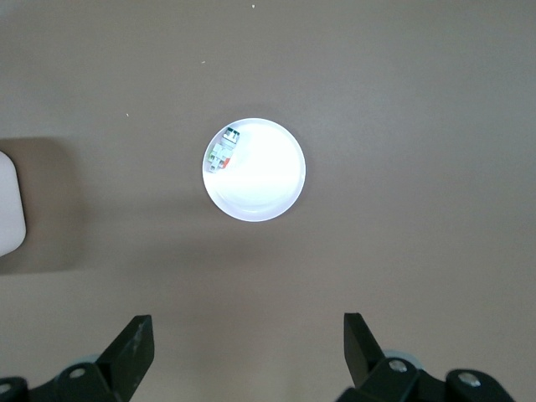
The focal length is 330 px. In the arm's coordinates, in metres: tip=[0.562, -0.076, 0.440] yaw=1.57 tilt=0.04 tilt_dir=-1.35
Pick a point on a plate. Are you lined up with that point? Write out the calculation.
Plate: at (260, 184)
Spot straight below the gripper: (270, 205)
Error right in the picture ≈ -0.019 m
Error up in the picture ≈ 0.038 m
Picture right, in the arm's axes = (cos(yaw), sin(yaw)) = (cos(1.57), sin(1.57)) = (0.001, 1.000)
Picture up, in the arm's axes = (-sin(yaw), cos(yaw)) = (-1.000, 0.001)
Move = error right × picture right + error up × picture up = -0.019 × (0.001, 1.000) + 0.038 × (-1.000, 0.001) = (-0.038, -0.019) m
Goal = tip + move = (0.562, -0.076) + (-0.038, -0.019) = (0.524, -0.095) m
Distance to move = √((-0.038)² + (-0.019)²) = 0.042 m
Lined up (within 0.02 m)? 0.042 ≥ 0.02, so no
